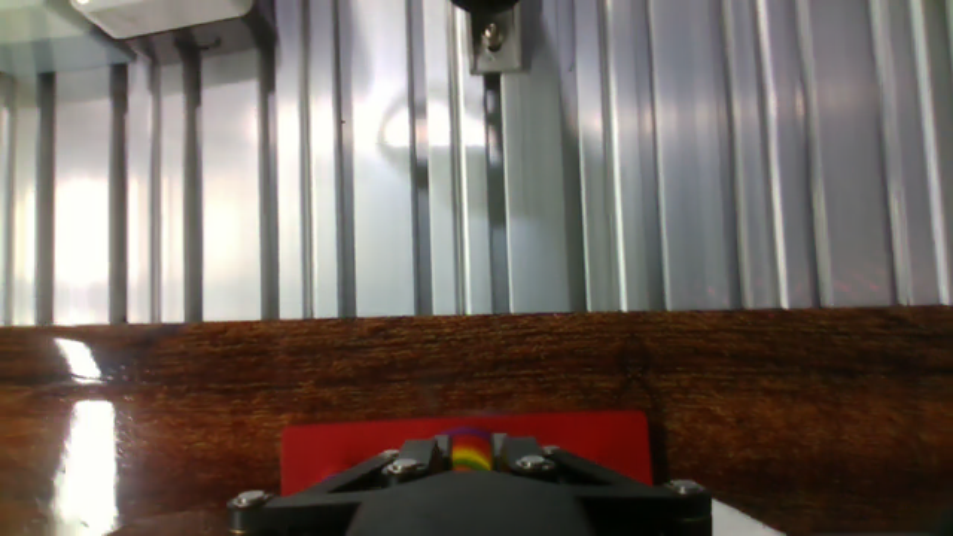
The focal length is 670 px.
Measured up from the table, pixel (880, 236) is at 0.0 centimeters.
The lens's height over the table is 33.8 centimeters.
